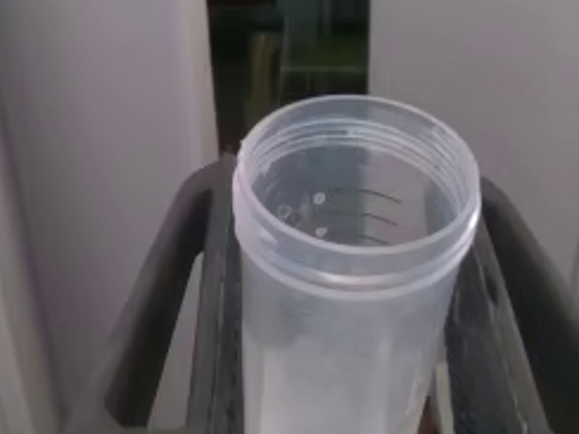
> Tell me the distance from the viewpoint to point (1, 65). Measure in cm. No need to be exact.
approximately 96 cm
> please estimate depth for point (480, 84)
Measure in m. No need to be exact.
approximately 1.26 m
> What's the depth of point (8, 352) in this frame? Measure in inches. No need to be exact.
approximately 33 in
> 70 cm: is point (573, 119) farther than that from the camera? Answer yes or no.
yes
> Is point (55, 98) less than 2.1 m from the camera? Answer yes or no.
yes
